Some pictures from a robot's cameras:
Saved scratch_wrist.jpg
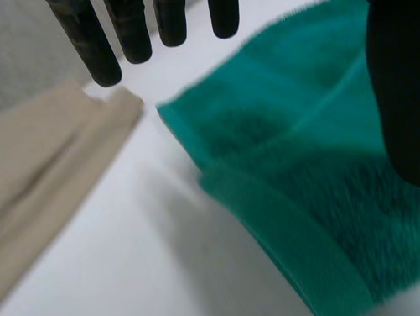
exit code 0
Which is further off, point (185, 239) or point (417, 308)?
My answer is point (185, 239).
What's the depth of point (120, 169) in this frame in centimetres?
That's 28.5 cm.
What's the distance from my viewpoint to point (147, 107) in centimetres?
Around 35.6 cm.
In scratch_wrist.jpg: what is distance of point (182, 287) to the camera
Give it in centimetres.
I'd estimate 16.6 cm.
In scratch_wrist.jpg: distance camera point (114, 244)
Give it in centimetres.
Its depth is about 21.8 cm.
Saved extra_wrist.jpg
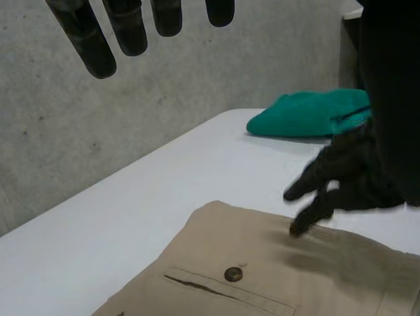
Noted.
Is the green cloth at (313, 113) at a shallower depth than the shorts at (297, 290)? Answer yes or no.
No
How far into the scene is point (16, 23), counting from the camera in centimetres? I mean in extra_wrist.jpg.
The depth is 58.9 cm.
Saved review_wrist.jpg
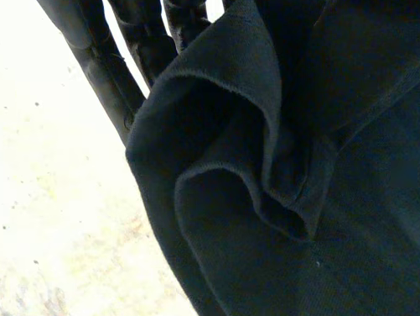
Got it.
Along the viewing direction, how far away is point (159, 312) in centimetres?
Estimated at 67.2 cm.
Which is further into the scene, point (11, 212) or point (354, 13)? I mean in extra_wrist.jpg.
It would be point (354, 13).
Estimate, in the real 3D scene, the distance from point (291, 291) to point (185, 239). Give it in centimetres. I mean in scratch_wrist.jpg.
It's about 7.2 cm.
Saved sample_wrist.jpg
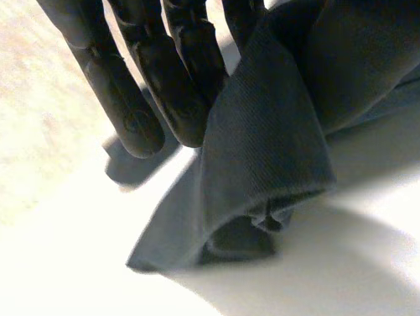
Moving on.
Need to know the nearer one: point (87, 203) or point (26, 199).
Point (87, 203) is the nearer one.
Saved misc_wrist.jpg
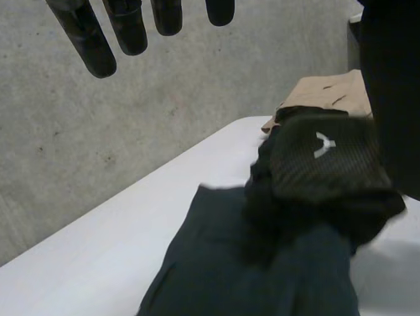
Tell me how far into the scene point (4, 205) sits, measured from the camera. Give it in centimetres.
That's 57.9 cm.
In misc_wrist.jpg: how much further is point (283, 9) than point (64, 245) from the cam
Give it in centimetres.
58.4 cm farther.
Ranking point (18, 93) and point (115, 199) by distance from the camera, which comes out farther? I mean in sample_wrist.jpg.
It's point (18, 93).
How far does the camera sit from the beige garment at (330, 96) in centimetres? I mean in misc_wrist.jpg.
Maybe 56.9 cm.
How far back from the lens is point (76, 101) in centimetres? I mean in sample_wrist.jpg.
Roughly 61.4 cm.
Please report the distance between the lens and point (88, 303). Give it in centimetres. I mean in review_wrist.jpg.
Around 66.5 cm.
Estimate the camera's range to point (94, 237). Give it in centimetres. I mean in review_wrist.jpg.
Roughly 68.5 cm from the viewpoint.
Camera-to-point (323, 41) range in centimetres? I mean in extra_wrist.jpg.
Estimated at 145.8 cm.
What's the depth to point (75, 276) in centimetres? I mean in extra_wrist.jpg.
Maybe 42.9 cm.
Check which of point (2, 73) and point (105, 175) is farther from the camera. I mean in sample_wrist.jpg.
Looks like point (2, 73).
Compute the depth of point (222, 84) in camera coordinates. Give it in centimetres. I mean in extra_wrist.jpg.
Approximately 98.9 cm.
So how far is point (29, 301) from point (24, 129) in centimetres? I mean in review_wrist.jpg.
It's about 34.1 cm.
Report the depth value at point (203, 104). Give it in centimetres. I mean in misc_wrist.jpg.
89.8 cm or so.
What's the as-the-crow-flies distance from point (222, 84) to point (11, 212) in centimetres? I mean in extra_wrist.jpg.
Estimated: 63.2 cm.
